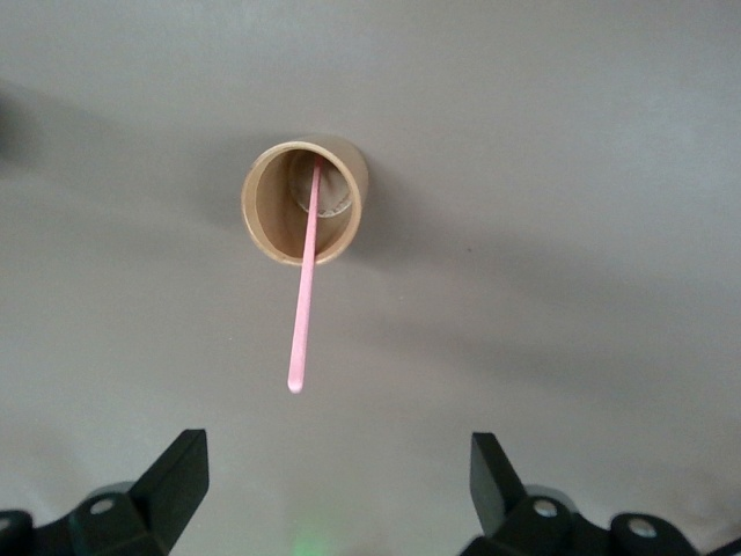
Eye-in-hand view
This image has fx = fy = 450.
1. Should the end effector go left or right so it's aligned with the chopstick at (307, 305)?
Left, as far as I can tell.
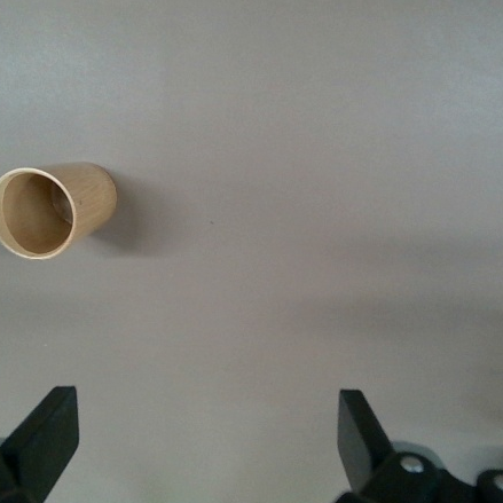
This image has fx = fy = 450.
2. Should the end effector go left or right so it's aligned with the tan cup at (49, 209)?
Left, as far as I can tell.
